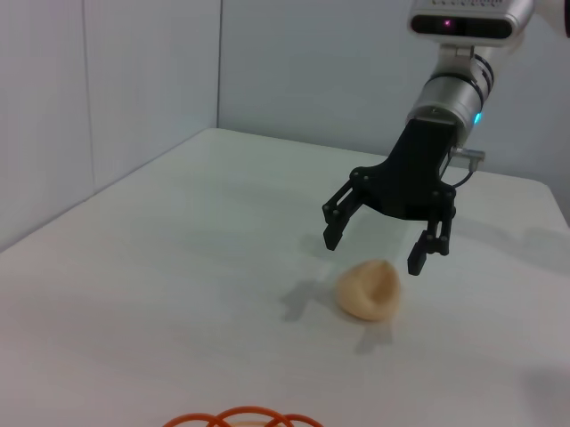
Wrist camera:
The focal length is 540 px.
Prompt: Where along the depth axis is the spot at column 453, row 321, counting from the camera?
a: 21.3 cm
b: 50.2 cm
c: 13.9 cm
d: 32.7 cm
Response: b

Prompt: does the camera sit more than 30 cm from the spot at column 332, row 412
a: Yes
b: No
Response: a

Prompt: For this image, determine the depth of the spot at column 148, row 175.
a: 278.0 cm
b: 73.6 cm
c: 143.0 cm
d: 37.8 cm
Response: b

